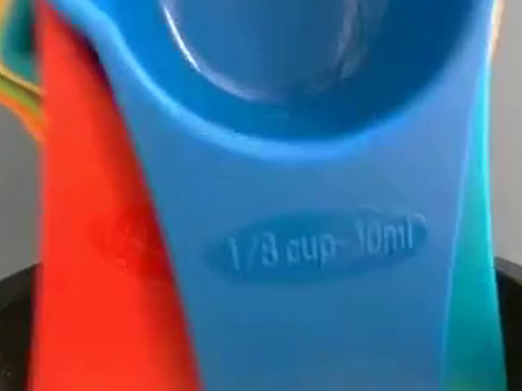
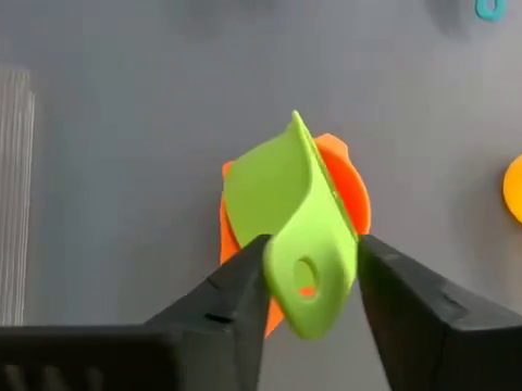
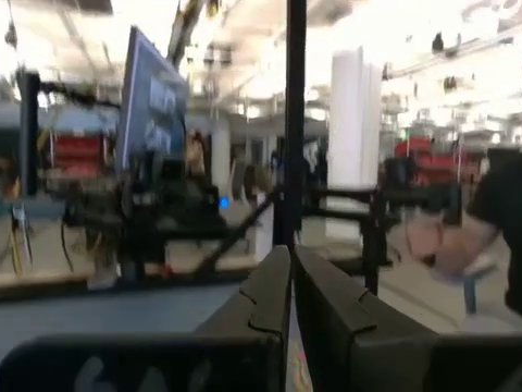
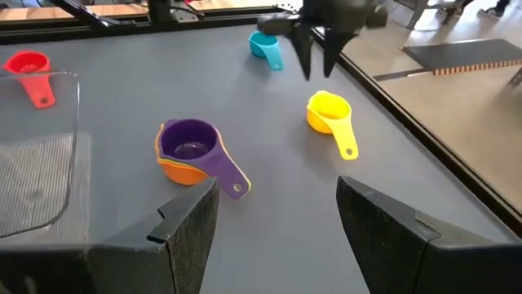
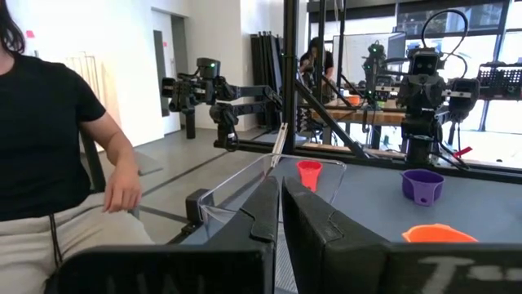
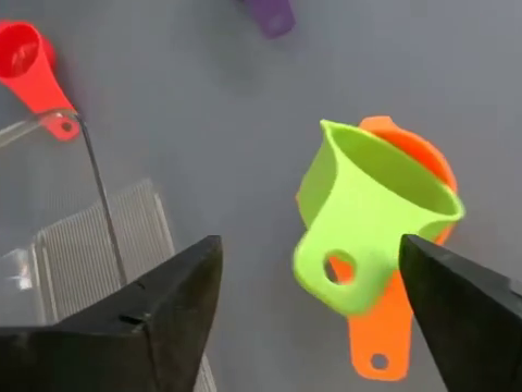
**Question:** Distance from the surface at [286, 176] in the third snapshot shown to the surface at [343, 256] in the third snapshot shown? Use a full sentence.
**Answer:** distance from the surface at [343, 256] in the third snapshot shown to the surface at [286, 176] in the third snapshot shown is roughly 29.9 cm

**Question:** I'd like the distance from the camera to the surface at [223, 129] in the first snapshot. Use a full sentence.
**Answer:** The distance from the camera to the surface at [223, 129] in the first snapshot is 7.4 cm.

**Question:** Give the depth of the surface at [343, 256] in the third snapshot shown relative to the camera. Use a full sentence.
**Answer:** The surface at [343, 256] in the third snapshot shown is at a depth of 94.7 cm.

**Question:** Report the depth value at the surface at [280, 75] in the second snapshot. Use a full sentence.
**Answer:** From where the picture was taken, the surface at [280, 75] in the second snapshot is about 26.8 cm away.

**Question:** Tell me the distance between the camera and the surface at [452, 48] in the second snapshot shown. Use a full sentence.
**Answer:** The range from the camera to the surface at [452, 48] in the second snapshot shown is 30.1 cm.

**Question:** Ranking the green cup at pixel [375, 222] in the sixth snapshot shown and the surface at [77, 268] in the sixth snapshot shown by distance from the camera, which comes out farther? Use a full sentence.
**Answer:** Comparing how far the green cup at pixel [375, 222] in the sixth snapshot shown and the surface at [77, 268] in the sixth snapshot shown are from the camera, the farther is the surface at [77, 268] in the sixth snapshot shown.

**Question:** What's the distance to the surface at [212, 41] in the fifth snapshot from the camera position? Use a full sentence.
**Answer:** The z-distance from the camera to the surface at [212, 41] in the fifth snapshot is 424.3 cm.

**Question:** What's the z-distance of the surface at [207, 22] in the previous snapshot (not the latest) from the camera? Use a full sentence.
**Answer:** Measured from the camera, the surface at [207, 22] in the previous snapshot (not the latest) is 419.0 cm away.

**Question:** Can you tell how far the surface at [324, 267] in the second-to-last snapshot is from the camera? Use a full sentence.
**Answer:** The range from the camera to the surface at [324, 267] in the second-to-last snapshot is 5.8 cm.

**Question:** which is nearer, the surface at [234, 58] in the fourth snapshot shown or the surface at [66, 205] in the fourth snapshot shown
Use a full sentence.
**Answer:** Looking at the surface at [234, 58] in the fourth snapshot shown and the surface at [66, 205] in the fourth snapshot shown, the camera sits closer to the surface at [66, 205] in the fourth snapshot shown.

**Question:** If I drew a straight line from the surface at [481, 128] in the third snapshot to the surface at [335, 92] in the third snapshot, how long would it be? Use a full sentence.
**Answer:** The Euclidean distance from the surface at [481, 128] in the third snapshot to the surface at [335, 92] in the third snapshot measures 210.0 cm.

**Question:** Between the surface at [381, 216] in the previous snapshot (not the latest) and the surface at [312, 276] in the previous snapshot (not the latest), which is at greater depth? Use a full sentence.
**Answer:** Comparing the surface at [381, 216] in the previous snapshot (not the latest) with the surface at [312, 276] in the previous snapshot (not the latest), the object at greater depth is the surface at [381, 216] in the previous snapshot (not the latest).

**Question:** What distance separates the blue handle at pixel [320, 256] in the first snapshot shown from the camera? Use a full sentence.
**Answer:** The range from the camera to the blue handle at pixel [320, 256] in the first snapshot shown is 7.7 cm.

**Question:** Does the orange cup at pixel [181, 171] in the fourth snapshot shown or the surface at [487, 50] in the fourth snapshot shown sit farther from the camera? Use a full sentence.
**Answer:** Of the orange cup at pixel [181, 171] in the fourth snapshot shown and the surface at [487, 50] in the fourth snapshot shown, the one farther from the camera is the surface at [487, 50] in the fourth snapshot shown.

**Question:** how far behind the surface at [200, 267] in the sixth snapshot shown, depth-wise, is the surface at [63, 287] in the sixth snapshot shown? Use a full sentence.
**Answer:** The distance from the camera to the surface at [63, 287] in the sixth snapshot shown exceeds that to the surface at [200, 267] in the sixth snapshot shown by 22.4 cm.

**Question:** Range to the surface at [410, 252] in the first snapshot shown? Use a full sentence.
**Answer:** The distance from the camera to the surface at [410, 252] in the first snapshot shown comes out to 7.9 cm.

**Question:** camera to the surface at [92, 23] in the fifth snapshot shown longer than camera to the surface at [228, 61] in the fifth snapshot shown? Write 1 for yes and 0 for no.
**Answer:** 0

